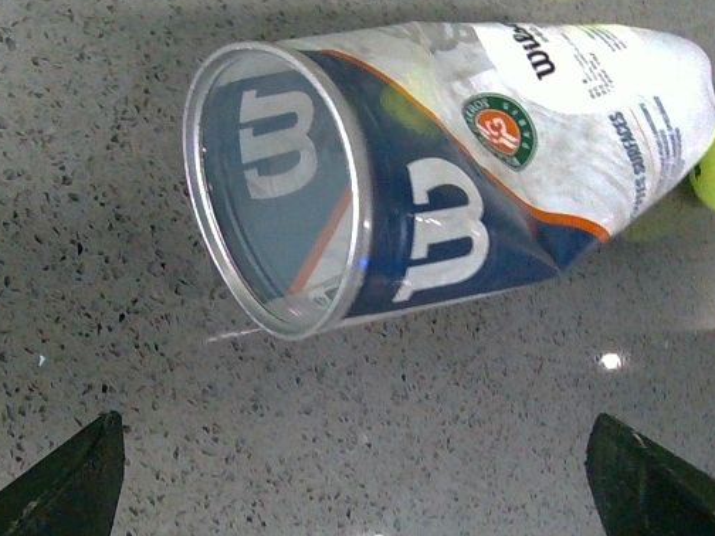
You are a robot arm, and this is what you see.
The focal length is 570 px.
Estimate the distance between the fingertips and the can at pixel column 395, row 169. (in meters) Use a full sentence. The can is located 0.061 metres from the end effector's fingertips.
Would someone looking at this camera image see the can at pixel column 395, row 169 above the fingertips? Yes.
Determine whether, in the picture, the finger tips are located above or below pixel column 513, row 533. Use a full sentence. The finger tips appear above pixel column 513, row 533 in the picture.
